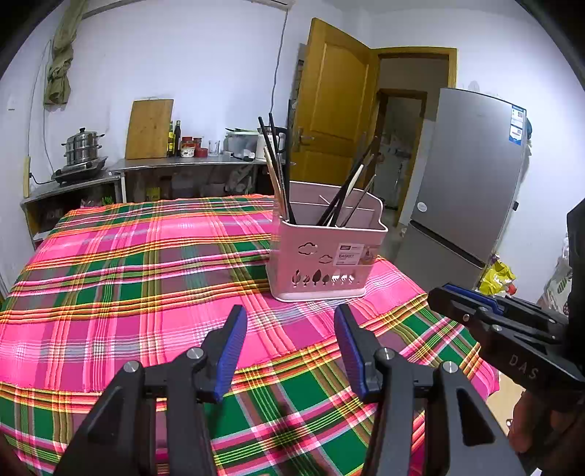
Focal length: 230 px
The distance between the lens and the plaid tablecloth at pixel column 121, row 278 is 10 inches.
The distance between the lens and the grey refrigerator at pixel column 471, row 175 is 28 inches.
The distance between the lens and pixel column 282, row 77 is 58 inches.
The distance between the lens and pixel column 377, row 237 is 11 inches.
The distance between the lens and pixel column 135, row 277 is 11 inches.
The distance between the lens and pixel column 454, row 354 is 9 inches.
